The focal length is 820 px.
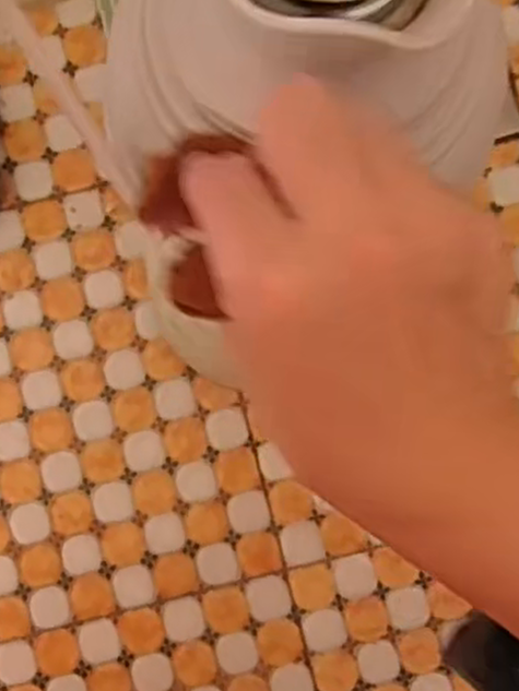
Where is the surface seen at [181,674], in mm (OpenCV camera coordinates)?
(-53, 225, 542)

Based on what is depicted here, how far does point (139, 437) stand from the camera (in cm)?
57.0

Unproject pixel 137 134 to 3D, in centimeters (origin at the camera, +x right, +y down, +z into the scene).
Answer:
(-4.4, -7.4, 29.7)

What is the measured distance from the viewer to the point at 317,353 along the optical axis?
0.683 feet

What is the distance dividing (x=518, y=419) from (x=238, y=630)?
372 mm

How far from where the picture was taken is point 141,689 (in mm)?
540

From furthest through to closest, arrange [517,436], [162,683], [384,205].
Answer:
[162,683]
[517,436]
[384,205]

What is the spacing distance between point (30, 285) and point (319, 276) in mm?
423

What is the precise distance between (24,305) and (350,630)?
323 mm

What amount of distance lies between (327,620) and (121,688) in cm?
14.9

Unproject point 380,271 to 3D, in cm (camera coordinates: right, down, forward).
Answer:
(2.9, -1.8, 20.6)

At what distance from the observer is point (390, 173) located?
0.215 m

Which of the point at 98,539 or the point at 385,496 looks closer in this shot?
the point at 385,496

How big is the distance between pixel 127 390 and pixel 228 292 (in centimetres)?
37.1

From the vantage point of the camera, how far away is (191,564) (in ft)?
1.828

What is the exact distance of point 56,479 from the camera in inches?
22.17

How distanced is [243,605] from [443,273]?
0.397m

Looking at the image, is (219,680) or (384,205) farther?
(219,680)

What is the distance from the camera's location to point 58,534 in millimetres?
556

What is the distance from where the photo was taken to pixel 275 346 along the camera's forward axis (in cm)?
21.1

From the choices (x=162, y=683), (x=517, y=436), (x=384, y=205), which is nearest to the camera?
(x=384, y=205)

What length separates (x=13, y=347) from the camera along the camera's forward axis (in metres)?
0.578
